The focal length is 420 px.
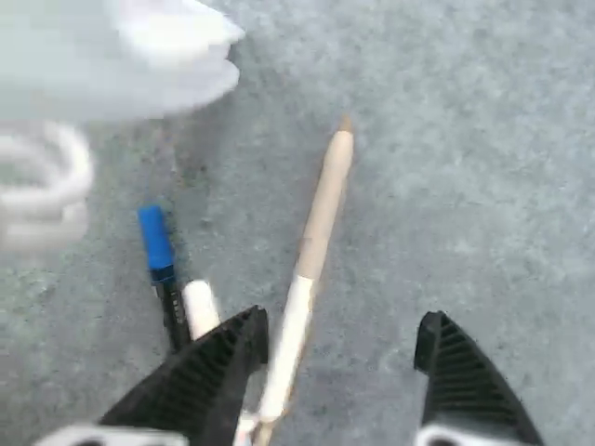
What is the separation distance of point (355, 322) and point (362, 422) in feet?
0.169

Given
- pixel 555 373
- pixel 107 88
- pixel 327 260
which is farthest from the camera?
pixel 555 373

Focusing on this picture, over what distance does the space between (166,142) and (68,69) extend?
1.56 inches

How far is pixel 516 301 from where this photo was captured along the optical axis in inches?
7.22

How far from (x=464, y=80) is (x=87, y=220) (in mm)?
150

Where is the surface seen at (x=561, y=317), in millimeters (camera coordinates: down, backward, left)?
(44, -188, -120)

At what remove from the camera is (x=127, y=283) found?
16.7 cm

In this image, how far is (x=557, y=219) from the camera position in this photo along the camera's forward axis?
17.5 centimetres

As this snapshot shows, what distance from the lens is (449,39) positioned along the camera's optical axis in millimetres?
152

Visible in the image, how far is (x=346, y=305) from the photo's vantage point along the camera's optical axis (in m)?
0.177

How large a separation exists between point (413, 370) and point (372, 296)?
0.137ft

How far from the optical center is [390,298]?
0.584ft

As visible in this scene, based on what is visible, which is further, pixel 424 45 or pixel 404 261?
pixel 404 261

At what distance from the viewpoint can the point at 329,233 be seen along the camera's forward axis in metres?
0.168

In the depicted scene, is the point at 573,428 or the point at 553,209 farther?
the point at 573,428

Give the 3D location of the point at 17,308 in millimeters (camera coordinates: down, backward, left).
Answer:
(35, -167, 108)

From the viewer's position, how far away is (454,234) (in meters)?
0.172

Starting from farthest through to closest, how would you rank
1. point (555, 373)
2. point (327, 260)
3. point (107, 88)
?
point (555, 373) → point (327, 260) → point (107, 88)

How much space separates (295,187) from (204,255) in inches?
1.76

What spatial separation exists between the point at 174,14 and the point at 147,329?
0.394ft

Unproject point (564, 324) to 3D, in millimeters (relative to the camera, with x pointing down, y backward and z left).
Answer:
(48, -189, -122)

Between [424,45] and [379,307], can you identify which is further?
[379,307]

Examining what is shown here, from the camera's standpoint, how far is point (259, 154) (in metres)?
0.157
